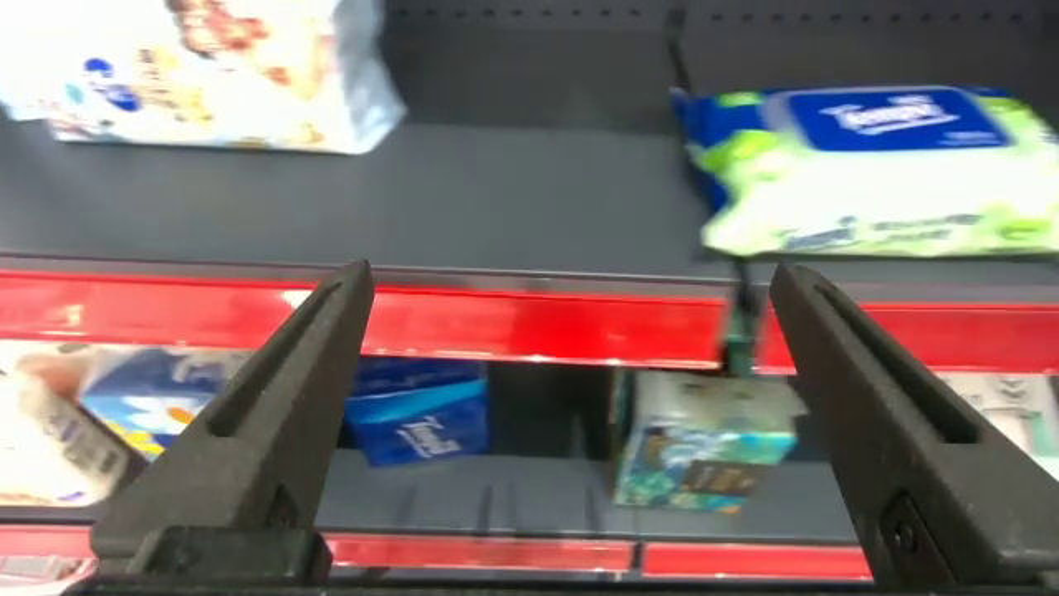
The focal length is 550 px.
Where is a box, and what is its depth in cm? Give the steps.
Pixel: (712, 422)
Opposite edges: (628, 437), (789, 448)
Apparent size = √((789 − 628)² + (448 − 437)²) = 161 px
Real size ≈ 14.2 cm
Distance from the camera = focal length × real size ÷ apparent size = 550 × 14.2 ÷ 161 = 48.5 cm
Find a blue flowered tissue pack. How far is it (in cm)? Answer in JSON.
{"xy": [851, 171], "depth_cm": 26.7}
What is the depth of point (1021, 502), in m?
0.070
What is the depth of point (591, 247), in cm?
29.9
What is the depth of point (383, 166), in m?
0.345
